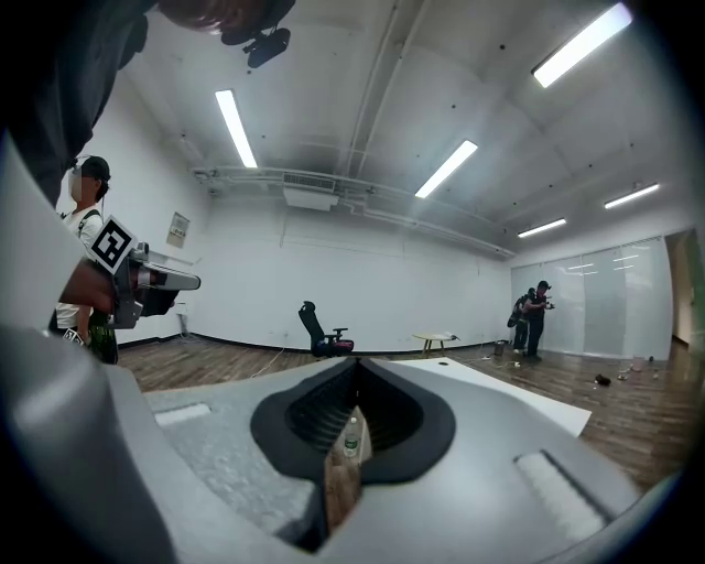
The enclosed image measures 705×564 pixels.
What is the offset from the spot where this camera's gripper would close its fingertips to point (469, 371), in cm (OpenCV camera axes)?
(59.3, 41.3, 62.5)

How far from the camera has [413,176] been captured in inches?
108.34

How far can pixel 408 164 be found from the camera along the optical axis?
2.475m

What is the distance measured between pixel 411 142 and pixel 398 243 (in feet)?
6.210

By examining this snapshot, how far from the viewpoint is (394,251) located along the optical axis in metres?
3.377

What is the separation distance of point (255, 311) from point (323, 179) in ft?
8.176

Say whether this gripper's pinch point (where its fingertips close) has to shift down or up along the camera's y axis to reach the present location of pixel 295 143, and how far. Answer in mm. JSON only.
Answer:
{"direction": "up", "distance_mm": 2117}

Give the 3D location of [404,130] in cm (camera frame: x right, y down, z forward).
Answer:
(65.1, -216.0, 184.0)

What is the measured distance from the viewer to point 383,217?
293.2cm

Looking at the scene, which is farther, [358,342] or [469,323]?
[469,323]

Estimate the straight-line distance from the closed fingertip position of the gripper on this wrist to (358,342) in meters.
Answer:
3.130

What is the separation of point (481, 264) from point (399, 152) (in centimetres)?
352.1

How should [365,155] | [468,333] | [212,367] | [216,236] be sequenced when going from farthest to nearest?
[468,333] > [216,236] > [365,155] > [212,367]

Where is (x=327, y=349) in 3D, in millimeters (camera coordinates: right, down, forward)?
(-389, 838, 2019)

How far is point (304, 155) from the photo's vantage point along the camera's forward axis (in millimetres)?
2216

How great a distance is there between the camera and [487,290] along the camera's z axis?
3874mm

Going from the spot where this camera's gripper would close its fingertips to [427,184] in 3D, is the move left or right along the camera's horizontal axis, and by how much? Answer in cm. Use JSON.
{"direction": "right", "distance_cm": 93.5}

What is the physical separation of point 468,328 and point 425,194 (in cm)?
331.1

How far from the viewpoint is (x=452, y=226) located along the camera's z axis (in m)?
3.605

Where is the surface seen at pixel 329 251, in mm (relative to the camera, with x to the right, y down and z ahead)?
(-536, -595, 3082)

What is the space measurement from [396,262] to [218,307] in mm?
3545

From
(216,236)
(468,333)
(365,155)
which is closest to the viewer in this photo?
(365,155)

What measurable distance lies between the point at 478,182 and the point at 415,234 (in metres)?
1.734

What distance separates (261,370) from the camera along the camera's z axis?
189.2 centimetres

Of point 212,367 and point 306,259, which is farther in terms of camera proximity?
point 306,259

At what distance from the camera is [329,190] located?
2.387 meters
